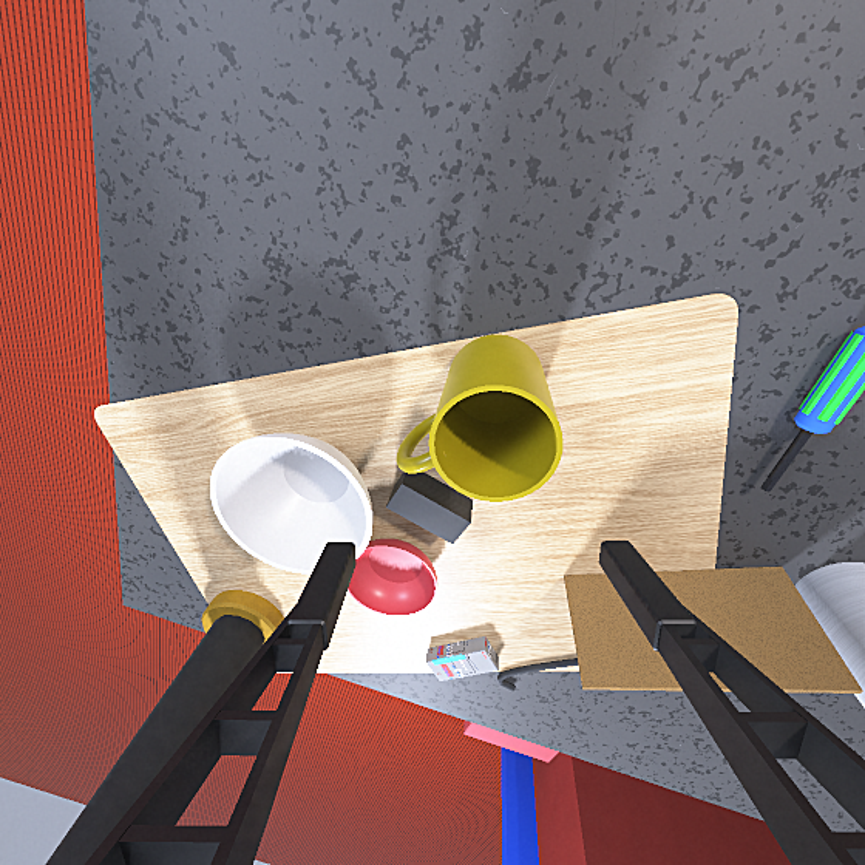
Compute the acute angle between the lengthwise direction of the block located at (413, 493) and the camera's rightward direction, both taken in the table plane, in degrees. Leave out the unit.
30
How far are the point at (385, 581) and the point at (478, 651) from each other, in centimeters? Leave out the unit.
12.0
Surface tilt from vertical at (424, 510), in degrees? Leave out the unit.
90
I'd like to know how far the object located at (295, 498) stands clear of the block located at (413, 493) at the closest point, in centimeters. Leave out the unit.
1.3
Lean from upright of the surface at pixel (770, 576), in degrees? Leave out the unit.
11
